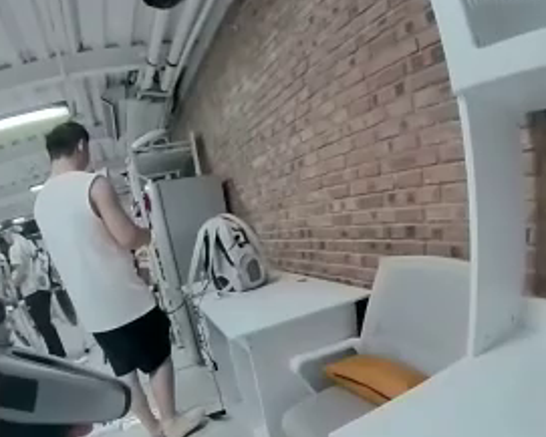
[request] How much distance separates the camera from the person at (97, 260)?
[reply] 118.5 cm
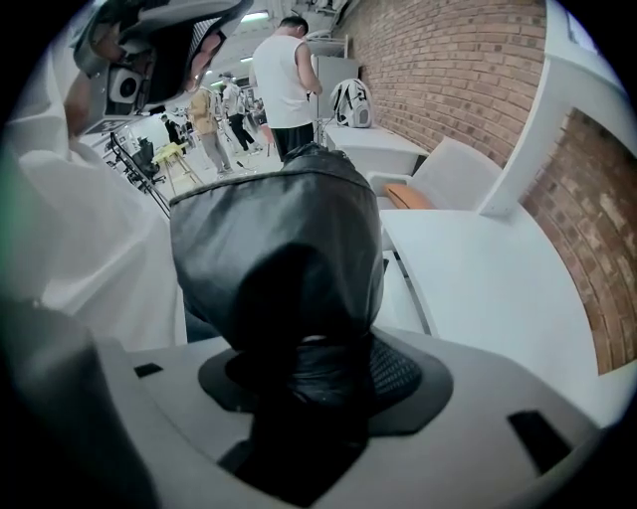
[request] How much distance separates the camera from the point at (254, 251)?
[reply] 6.1 cm
